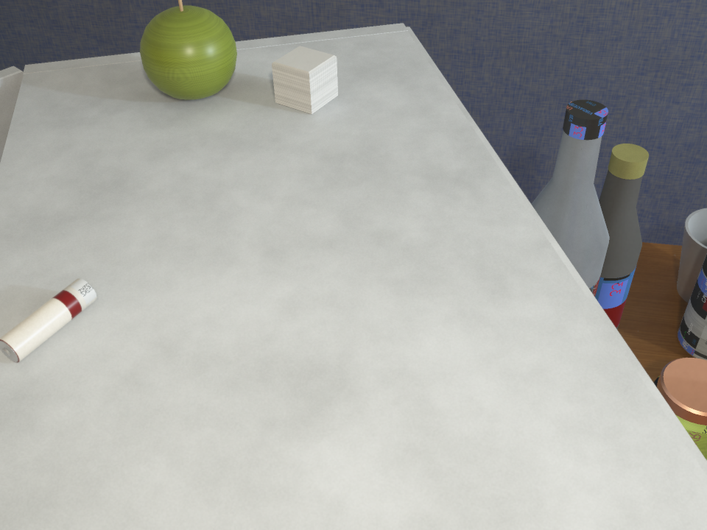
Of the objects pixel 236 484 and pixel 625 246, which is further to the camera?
pixel 625 246

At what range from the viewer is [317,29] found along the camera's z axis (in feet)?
3.758

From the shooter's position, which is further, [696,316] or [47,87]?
[696,316]

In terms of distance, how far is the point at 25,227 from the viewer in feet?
1.432

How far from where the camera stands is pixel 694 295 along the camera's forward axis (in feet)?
2.422

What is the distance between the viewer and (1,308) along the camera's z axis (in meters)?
0.384

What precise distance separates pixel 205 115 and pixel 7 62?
92.8cm

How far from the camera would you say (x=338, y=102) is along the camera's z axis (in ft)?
1.782

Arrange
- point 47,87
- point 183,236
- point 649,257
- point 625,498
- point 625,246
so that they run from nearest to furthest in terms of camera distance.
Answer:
point 625,498, point 183,236, point 47,87, point 625,246, point 649,257

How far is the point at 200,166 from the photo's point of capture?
0.482 m

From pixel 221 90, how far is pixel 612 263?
1.231 feet

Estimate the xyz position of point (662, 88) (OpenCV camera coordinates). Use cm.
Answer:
(45.9, -26.2, 110.9)

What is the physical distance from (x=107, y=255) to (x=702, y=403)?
0.468 meters

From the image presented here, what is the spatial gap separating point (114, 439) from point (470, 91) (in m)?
0.958

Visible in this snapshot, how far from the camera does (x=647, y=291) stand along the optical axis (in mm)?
840

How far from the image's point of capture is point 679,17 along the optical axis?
1.039 meters

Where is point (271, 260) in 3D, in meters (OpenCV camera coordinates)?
(-0.045, -0.002, 0.409)

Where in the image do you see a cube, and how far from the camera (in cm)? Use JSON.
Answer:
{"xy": [305, 79], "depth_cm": 51.3}
